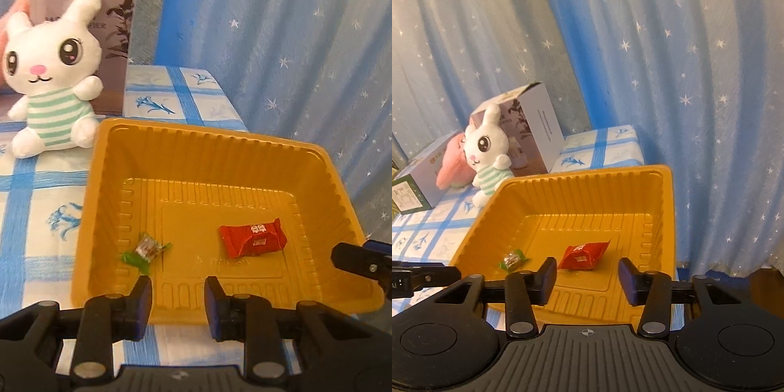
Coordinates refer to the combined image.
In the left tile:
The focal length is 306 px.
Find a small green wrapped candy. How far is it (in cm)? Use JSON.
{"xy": [146, 252], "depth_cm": 27.9}
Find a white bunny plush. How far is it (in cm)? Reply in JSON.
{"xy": [51, 81], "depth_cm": 29.4}
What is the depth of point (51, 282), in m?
0.26
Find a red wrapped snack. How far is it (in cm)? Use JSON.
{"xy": [253, 237], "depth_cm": 29.7}
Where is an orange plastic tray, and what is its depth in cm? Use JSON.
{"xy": [319, 171], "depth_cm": 35.0}
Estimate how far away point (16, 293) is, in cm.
24.5
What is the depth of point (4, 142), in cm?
35.7
